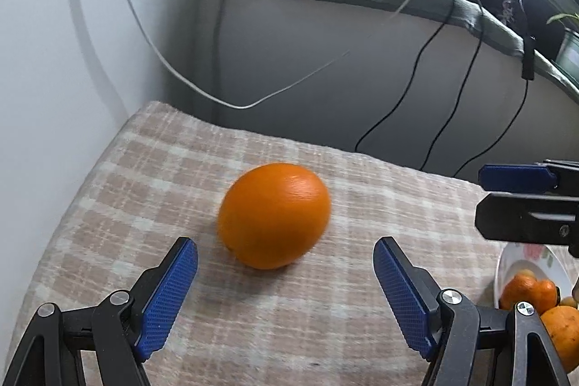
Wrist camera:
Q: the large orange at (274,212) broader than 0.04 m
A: Yes.
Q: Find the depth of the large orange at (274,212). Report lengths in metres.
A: 0.153 m.
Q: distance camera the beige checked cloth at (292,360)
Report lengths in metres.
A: 0.138 m.
